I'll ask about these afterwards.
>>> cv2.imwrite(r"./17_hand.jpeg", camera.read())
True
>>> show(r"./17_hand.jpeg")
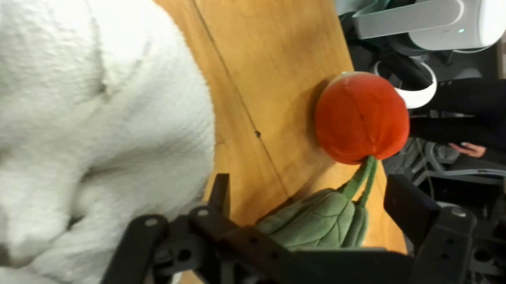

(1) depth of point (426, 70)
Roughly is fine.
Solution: roughly 17 inches
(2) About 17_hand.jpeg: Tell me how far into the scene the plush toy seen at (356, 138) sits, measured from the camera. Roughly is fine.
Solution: roughly 9 inches
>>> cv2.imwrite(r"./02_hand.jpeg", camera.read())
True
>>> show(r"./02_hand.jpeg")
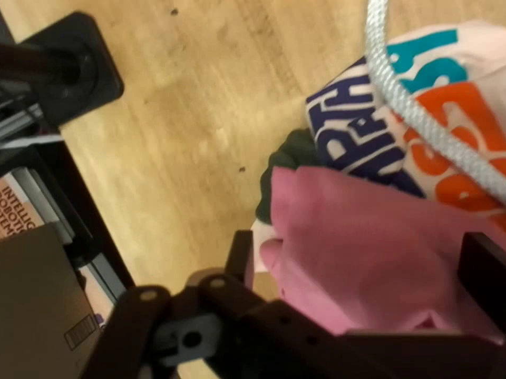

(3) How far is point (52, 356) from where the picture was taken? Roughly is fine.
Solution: roughly 29 inches
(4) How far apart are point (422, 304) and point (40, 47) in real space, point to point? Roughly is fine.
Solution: roughly 13 inches
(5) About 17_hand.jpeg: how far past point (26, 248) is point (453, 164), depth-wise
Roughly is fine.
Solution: roughly 57 inches
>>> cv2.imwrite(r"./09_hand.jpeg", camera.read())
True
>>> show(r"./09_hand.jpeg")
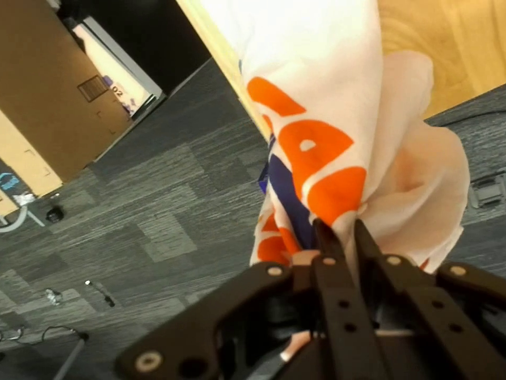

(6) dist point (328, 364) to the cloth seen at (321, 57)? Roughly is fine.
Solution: roughly 6 inches
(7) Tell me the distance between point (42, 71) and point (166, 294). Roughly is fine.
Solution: roughly 64 inches
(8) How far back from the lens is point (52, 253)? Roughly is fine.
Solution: roughly 87 inches
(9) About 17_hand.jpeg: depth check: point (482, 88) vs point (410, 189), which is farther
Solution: point (482, 88)
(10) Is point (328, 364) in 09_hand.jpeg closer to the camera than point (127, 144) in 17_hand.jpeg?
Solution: yes
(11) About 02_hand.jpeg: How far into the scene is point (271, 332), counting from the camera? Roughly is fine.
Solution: roughly 3 inches
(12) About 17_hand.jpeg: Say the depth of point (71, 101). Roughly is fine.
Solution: roughly 5 inches
